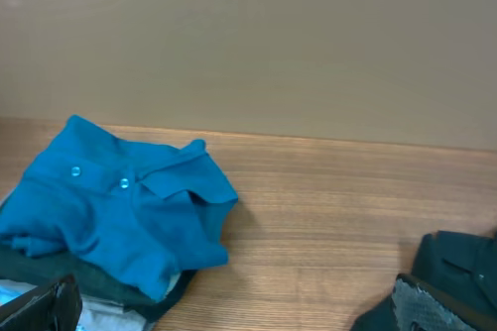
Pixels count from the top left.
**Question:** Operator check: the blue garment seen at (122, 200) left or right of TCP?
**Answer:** left

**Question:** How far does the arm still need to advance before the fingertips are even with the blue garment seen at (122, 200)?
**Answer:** 25.5 cm

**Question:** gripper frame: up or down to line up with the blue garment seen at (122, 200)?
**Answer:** down

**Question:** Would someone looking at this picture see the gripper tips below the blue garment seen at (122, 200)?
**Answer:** yes

